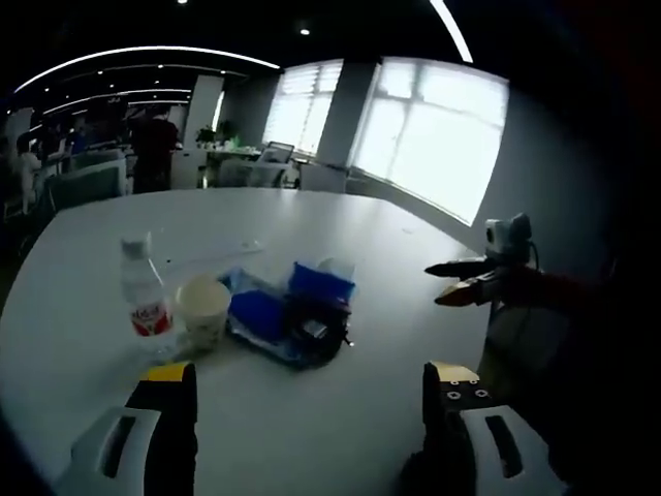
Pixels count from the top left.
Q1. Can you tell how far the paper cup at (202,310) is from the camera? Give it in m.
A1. ~0.240 meters

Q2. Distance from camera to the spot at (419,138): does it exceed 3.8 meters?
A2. no

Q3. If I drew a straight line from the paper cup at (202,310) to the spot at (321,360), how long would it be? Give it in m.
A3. ~0.191 meters

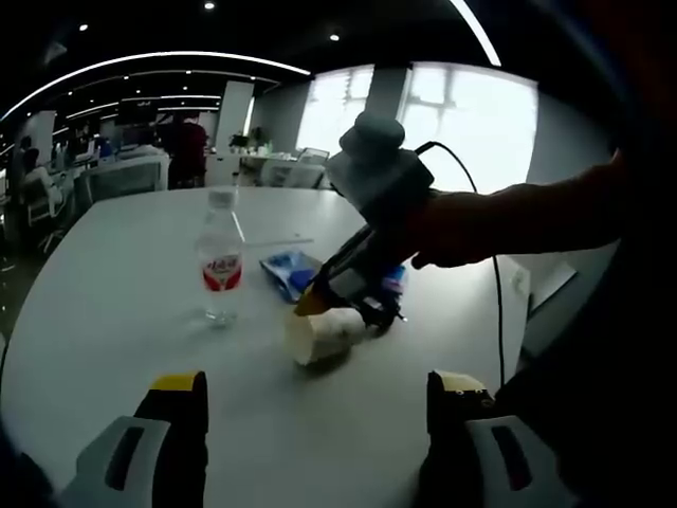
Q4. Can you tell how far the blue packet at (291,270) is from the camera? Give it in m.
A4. ~0.424 meters

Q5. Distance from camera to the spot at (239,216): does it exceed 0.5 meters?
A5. yes

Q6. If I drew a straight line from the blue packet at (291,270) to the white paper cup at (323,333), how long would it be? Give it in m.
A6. ~0.205 meters

